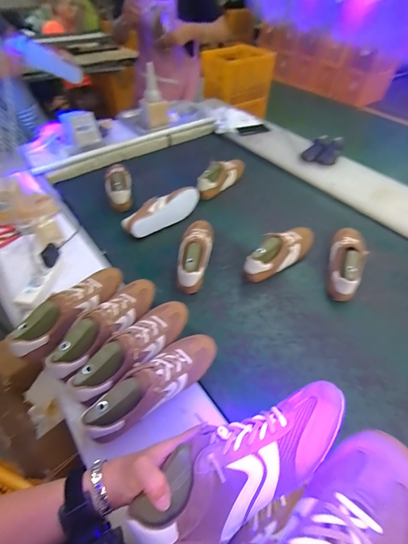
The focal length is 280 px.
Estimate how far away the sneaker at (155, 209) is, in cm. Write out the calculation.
Edge pixels: (122, 228), (199, 194)
True span across the view ≈ 29.0 cm
Span in the image = sqrt((199 - 122)^2 + (228 - 194)^2) = 84 px
Distance = focal length * true span / span in the image = 280 * 29.0 / 84 = 96.7 cm
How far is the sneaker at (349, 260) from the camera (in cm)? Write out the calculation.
Edge pixels: (353, 228), (338, 302)
True span across the view ≈ 22.0 cm
Span in the image = sqrt((353 - 338)^2 + (302 - 228)^2) = 76 px
Distance = focal length * true span / span in the image = 280 * 22.0 / 76 = 81.1 cm
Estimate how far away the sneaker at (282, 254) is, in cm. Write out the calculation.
Edge pixels: (243, 270), (312, 231)
True span across the view ≈ 23.9 cm
Span in the image = sqrt((312 - 243)^2 + (270 - 231)^2) = 79 px
Distance = focal length * true span / span in the image = 280 * 23.9 / 79 = 84.7 cm
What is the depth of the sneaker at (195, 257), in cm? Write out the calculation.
Edge pixels: (203, 220), (183, 292)
True span across the view ≈ 22.4 cm
Span in the image = sqrt((203 - 183)^2 + (292 - 220)^2) = 75 px
Distance = focal length * true span / span in the image = 280 * 22.4 / 75 = 83.6 cm
